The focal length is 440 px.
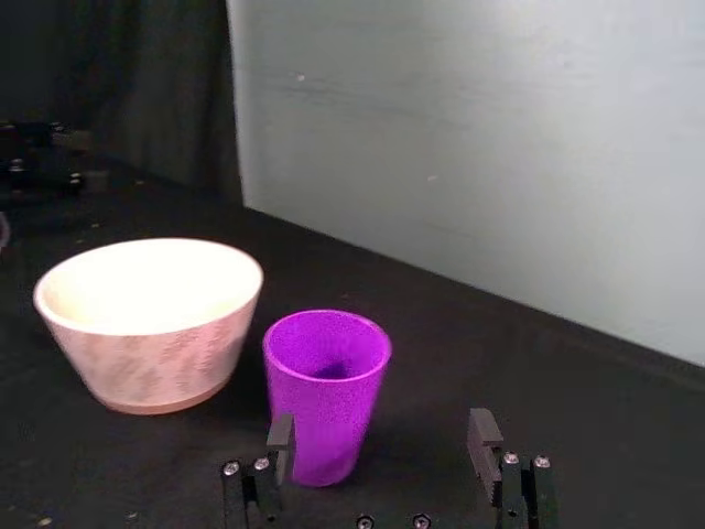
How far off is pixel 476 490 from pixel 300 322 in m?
0.146

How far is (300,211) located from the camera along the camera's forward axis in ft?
3.287

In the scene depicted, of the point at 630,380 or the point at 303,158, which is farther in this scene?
the point at 303,158

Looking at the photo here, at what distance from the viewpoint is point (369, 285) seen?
0.468 m

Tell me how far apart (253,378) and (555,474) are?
0.702 ft

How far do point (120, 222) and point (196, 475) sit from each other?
1.389 feet

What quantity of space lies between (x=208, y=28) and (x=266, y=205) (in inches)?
15.43

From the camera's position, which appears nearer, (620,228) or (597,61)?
(597,61)

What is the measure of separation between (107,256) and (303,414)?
0.197 m

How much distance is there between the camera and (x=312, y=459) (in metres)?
0.231

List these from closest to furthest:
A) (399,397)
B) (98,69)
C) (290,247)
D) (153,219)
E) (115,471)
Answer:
(115,471) → (399,397) → (290,247) → (153,219) → (98,69)

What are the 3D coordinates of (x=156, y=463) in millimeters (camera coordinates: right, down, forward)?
(-113, 115, 249)

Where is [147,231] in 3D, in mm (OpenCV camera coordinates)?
(-259, -42, 547)

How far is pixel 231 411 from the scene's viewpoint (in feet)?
0.944

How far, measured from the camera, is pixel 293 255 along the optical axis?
1.710ft

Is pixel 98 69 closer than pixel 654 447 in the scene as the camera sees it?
No

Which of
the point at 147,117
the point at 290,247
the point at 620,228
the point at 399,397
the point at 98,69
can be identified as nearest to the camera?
the point at 399,397

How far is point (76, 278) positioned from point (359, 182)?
2.151 ft

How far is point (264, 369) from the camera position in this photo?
330mm

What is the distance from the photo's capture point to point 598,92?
2.029 feet

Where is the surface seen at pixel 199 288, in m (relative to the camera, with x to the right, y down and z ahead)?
(-0.120, 0.018, 0.342)

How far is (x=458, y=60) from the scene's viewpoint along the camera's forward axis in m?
0.708

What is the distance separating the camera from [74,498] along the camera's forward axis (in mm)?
226
